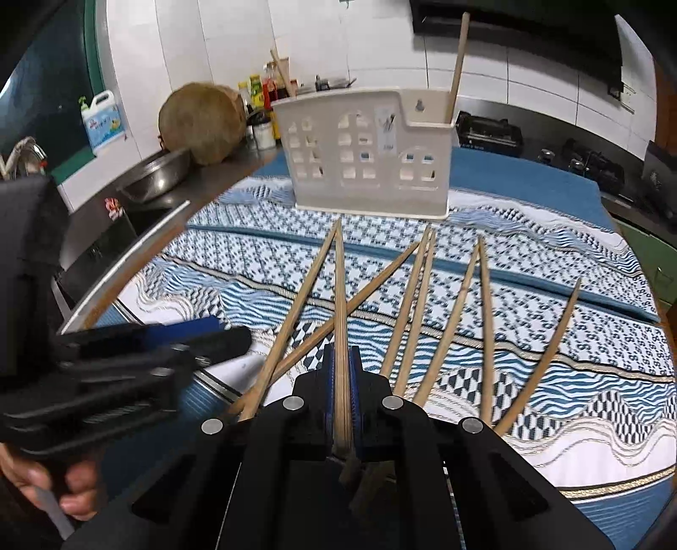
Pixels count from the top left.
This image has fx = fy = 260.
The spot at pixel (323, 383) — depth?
Somewhere near 3.7 in.
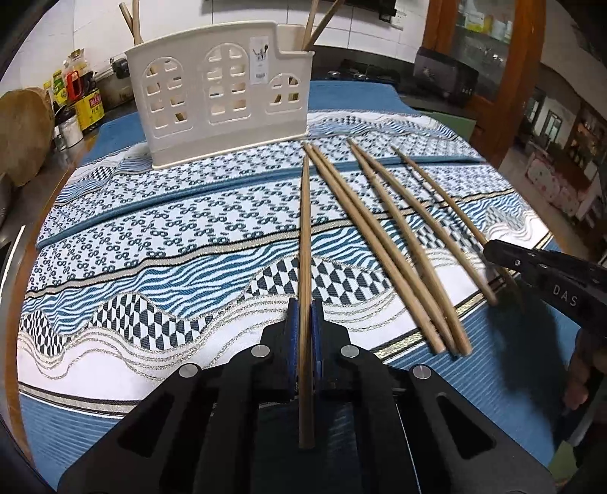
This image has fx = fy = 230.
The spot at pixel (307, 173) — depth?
Somewhere near 8.3 in.
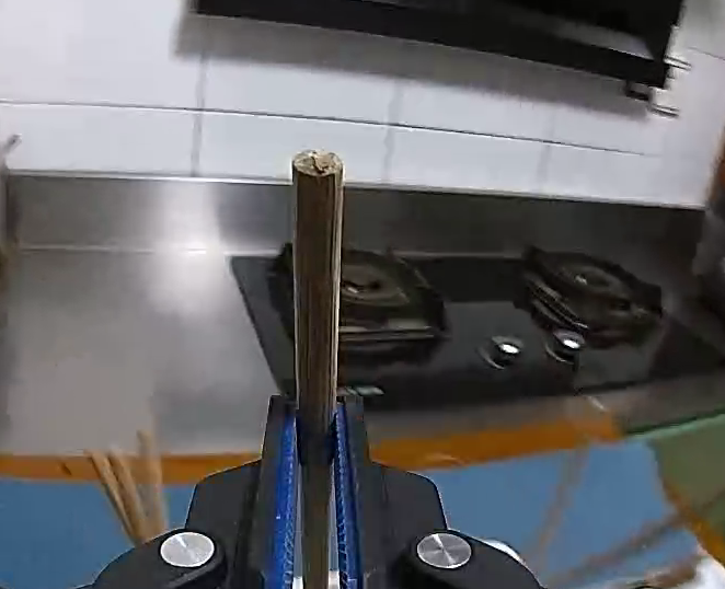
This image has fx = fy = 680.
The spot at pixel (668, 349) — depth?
Somewhere near 40.4 in.
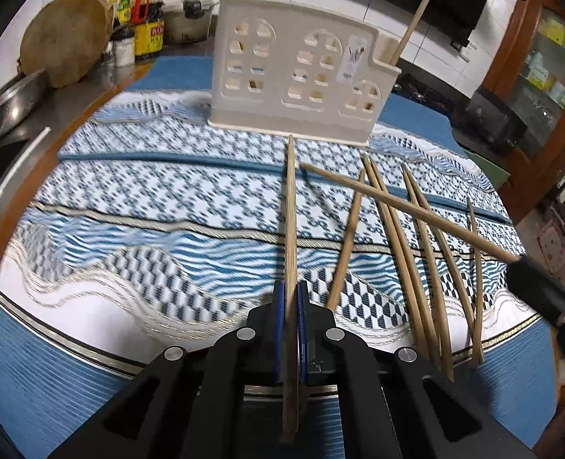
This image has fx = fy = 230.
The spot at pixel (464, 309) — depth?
Somewhere near 6.0 in.
